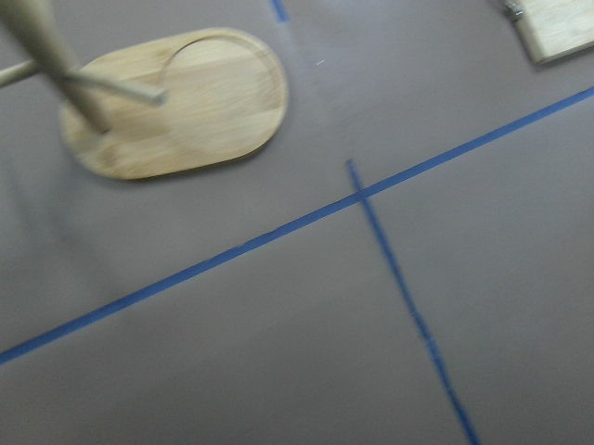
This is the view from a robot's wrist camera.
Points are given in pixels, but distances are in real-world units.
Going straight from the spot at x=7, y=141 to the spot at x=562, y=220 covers 58 cm.
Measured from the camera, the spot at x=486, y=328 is 45 cm away.
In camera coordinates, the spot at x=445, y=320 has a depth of 45 cm.
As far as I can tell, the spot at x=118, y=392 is 39 cm from the camera.
